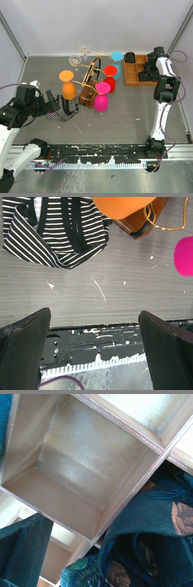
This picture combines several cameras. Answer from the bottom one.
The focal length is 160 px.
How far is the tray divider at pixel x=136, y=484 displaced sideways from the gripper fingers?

2.2 cm right

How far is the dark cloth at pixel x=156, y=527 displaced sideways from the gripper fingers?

2.9 cm right

